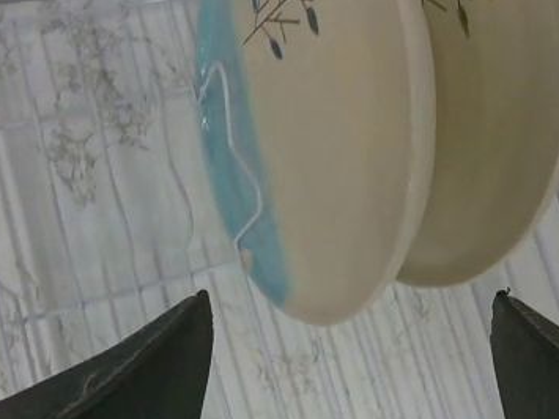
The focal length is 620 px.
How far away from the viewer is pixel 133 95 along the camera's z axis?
403 mm

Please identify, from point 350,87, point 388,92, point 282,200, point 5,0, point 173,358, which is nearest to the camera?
point 173,358

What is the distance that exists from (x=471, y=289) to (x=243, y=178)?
0.169 m

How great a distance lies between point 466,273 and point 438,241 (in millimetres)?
22

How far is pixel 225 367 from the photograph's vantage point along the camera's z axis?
1.217 ft

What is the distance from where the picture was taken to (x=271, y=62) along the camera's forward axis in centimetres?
30.0

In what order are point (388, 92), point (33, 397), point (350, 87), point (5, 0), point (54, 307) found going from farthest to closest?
point (5, 0) > point (54, 307) > point (350, 87) > point (388, 92) > point (33, 397)

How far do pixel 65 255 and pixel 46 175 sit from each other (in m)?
0.050

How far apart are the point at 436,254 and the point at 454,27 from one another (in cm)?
10.4

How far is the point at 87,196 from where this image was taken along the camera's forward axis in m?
0.387

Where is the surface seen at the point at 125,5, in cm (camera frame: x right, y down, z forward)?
(-9.8, -13.2, 41.5)

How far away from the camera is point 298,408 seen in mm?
369

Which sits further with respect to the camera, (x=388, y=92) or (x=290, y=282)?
(x=290, y=282)

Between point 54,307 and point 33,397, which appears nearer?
point 33,397

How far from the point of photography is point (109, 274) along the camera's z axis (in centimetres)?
37.8

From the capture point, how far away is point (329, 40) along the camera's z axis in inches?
9.85

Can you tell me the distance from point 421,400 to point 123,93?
0.881 ft

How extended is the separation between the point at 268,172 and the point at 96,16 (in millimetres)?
180

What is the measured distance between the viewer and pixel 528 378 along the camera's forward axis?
0.110 meters

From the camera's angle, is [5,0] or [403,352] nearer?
[403,352]

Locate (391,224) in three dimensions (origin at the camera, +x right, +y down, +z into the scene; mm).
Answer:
(41, 5, 223)

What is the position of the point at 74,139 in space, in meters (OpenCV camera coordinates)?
(-0.123, -0.043, 0.394)

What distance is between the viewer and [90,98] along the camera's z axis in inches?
15.78
